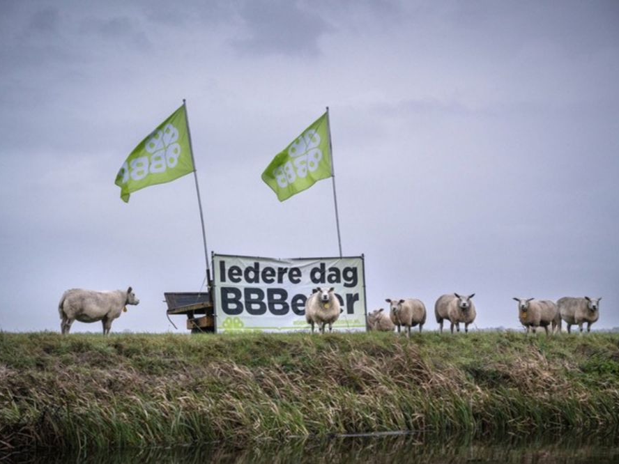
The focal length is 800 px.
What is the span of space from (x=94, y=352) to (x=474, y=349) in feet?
35.4

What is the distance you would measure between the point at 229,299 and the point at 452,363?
7936 millimetres

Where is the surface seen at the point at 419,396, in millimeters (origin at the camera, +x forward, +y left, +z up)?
(19422, -2656, -3973)

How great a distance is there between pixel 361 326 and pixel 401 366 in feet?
20.9

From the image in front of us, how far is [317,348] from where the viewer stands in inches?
876

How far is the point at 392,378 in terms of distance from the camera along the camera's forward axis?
20056 millimetres

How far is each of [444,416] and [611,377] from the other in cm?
538

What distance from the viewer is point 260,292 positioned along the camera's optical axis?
26374 mm

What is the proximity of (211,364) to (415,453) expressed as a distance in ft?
18.7

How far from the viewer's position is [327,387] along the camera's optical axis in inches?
770

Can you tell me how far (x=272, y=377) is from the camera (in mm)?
19725

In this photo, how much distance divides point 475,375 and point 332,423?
187 inches

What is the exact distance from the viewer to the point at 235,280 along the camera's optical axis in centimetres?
2618

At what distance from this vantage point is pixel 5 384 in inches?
698

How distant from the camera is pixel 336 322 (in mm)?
26824

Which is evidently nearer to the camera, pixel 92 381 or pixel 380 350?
pixel 92 381

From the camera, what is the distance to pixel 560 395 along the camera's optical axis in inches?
795

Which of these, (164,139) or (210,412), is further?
(164,139)

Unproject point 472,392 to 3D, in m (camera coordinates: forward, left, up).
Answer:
(19.62, -3.99, -3.93)

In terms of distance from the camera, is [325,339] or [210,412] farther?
[325,339]

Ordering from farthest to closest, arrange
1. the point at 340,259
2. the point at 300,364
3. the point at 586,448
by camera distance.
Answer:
1. the point at 340,259
2. the point at 300,364
3. the point at 586,448

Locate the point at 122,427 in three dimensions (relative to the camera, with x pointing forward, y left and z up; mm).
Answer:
(16925, 3964, -4141)

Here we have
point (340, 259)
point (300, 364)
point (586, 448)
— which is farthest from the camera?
point (340, 259)
